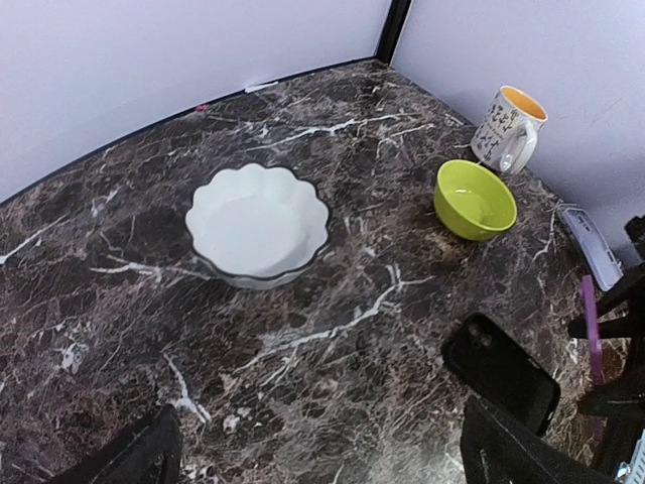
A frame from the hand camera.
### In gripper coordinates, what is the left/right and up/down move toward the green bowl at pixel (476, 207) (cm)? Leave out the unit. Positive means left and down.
(-21.0, 4.1)

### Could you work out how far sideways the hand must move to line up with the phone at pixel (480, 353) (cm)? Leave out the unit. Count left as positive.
-16.9

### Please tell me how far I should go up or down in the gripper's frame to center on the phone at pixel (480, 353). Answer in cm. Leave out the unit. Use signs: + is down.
14.6

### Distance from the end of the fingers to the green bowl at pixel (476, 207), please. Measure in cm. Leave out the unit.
40.6

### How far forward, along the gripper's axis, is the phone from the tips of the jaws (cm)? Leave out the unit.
18.4

